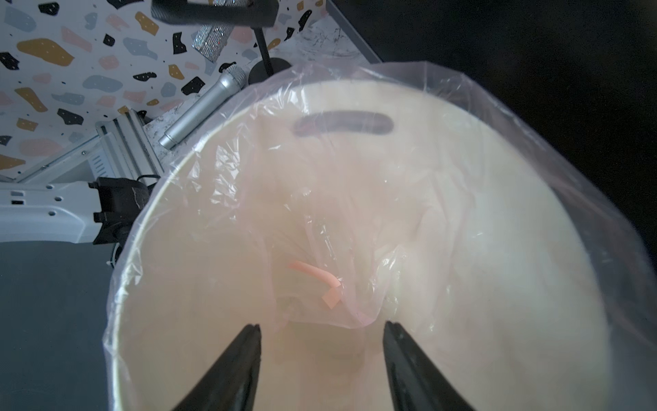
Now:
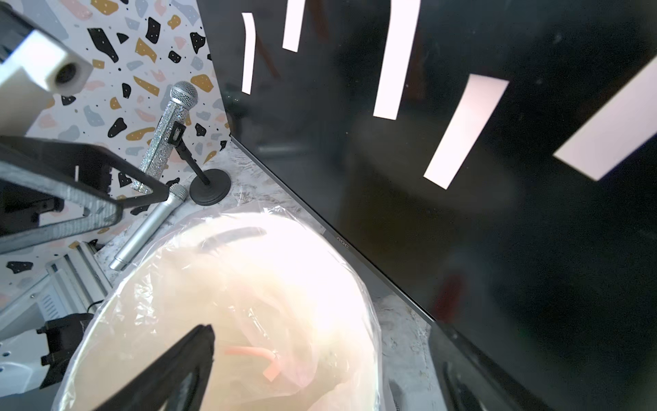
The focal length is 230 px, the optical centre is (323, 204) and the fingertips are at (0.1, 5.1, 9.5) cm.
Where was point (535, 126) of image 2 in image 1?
out of view
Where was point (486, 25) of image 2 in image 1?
out of view
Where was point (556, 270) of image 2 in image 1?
out of view
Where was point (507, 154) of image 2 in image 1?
out of view
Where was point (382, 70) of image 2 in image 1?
out of view
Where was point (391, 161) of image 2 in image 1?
out of view
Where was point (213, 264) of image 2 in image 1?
[305, 155]
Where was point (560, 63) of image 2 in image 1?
out of view
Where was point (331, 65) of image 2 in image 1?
out of view
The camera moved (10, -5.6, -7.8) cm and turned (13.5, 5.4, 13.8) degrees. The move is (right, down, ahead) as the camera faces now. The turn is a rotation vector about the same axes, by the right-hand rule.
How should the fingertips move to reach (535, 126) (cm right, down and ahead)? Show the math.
Same point in image 1: out of view, so can't triangulate
Depth ≈ 13.0 cm
Right of the camera ≈ 12.0 cm
Down from the camera ≈ -4.1 cm
Offset = (right, down, depth) - fingertips = (12.0, -4.1, 13.0) - (0.1, 5.1, 9.5) = (11.9, -9.2, 3.5) cm
Is that point where the fingertips would close? no
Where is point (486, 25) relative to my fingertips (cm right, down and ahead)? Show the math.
Same point in image 1: out of view, so can't triangulate
Depth ≈ 12.7 cm
Right of the camera ≈ 9.1 cm
Down from the camera ≈ -9.2 cm
Offset = (right, down, depth) - fingertips = (9.1, -9.2, 12.7) - (0.1, 5.1, 9.5) = (9.0, -14.3, 3.2) cm
Is that point where the fingertips would close? no
